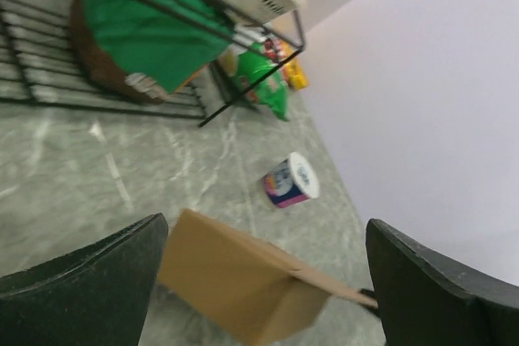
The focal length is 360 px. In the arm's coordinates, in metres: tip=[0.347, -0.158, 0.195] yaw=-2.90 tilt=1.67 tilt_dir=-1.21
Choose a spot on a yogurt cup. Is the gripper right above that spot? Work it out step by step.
Yogurt cup: pixel (291, 184)
Spot straight below the gripper: (53, 342)
Gap right in the image ≈ 0.174 m
Gap up in the image ≈ 0.261 m
Image right, in the arm's axes = (cos(yaw), sin(yaw)) = (cos(-2.90), sin(-2.90)) = (-0.971, -0.239)
Image up, in the arm's axes = (-sin(yaw), cos(yaw)) = (0.239, -0.971)
Move = gap right × image right + gap up × image up = 0.174 × (-0.971, -0.239) + 0.261 × (0.239, -0.971) = (-0.107, -0.295) m
Goal = tip + move = (0.347, -0.158) + (-0.107, -0.295) = (0.240, -0.453) m
Length of the move = √((-0.107)² + (-0.295)²) = 0.314 m
Lined up (within 0.02 m)? 0.314 ≥ 0.02, so no
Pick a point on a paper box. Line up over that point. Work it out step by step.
Paper box: pixel (262, 295)
Spot straight below the gripper: (53, 342)
Gap right in the image ≈ 0.066 m
Gap up in the image ≈ 0.021 m
Image right, in the arm's axes = (cos(yaw), sin(yaw)) = (cos(-2.90), sin(-2.90)) = (-0.971, -0.239)
Image up, in the arm's axes = (-sin(yaw), cos(yaw)) = (0.239, -0.971)
Move = gap right × image right + gap up × image up = 0.066 × (-0.971, -0.239) + 0.021 × (0.239, -0.971) = (-0.059, -0.036) m
Goal = tip + move = (0.347, -0.158) + (-0.059, -0.036) = (0.288, -0.194) m
Length of the move = √((-0.059)² + (-0.036)²) = 0.069 m
Lined up before moving (within 0.02 m)? 0.069 ≥ 0.02, so no
